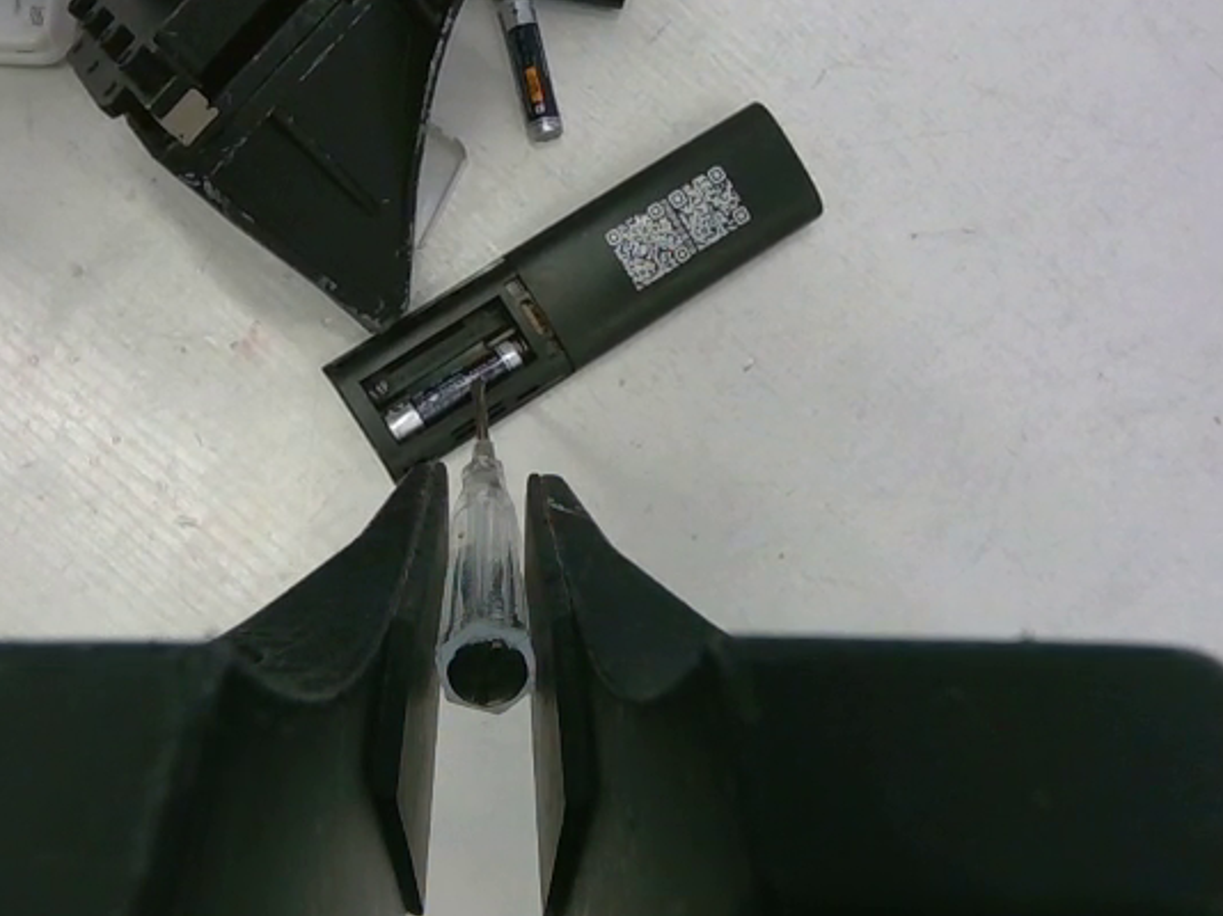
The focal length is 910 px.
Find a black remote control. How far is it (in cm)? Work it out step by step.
Location: (582, 298)
Edges: (359, 425), (796, 156)
Apparent span = sqrt((796 - 359)**2 + (425 - 156)**2) = 513 px
Real span ~ 14.9 cm
Distance = focal length * real span / apparent span = 910 * 14.9 / 513 = 26.4 cm
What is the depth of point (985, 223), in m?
0.28
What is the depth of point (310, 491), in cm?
26.0
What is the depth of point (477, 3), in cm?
27.0
